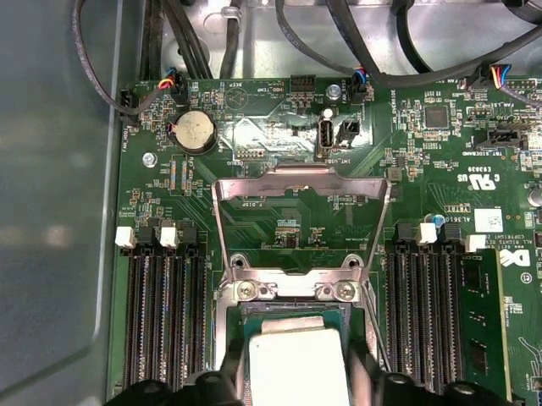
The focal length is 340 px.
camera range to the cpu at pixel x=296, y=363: 5.9 in.
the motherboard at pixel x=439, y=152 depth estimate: 6.6 in.
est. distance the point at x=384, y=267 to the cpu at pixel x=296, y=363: 2.4 in.
